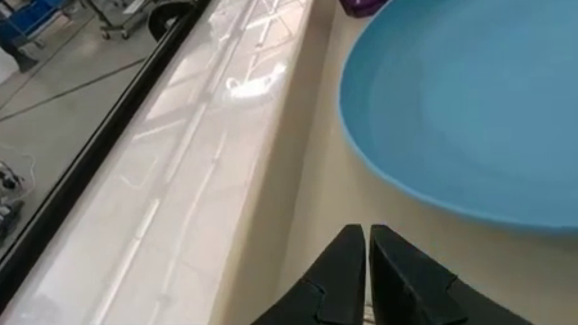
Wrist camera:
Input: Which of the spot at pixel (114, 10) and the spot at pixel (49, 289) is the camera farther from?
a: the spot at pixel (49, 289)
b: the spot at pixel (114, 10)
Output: b: the spot at pixel (114, 10)
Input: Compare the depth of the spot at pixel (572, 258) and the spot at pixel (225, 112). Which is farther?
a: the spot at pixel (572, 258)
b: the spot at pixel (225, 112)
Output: b: the spot at pixel (225, 112)
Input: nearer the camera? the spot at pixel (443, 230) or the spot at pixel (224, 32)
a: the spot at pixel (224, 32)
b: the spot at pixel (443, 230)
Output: b: the spot at pixel (443, 230)
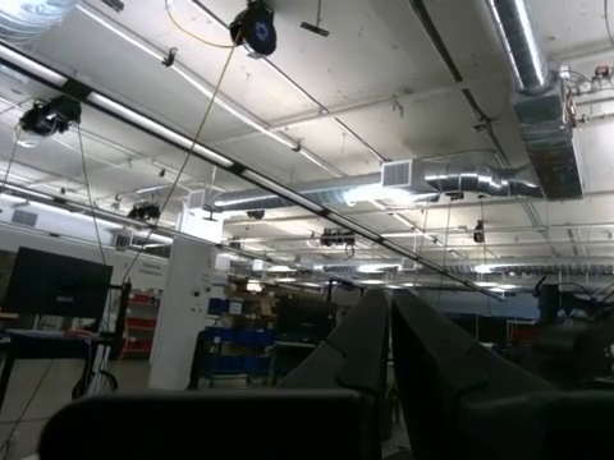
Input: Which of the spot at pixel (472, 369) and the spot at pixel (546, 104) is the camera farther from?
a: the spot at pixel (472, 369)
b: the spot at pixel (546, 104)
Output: b: the spot at pixel (546, 104)
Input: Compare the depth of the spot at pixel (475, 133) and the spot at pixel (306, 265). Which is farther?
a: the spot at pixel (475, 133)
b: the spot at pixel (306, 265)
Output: b: the spot at pixel (306, 265)
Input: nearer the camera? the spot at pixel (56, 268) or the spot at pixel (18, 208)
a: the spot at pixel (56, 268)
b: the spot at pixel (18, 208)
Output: a: the spot at pixel (56, 268)
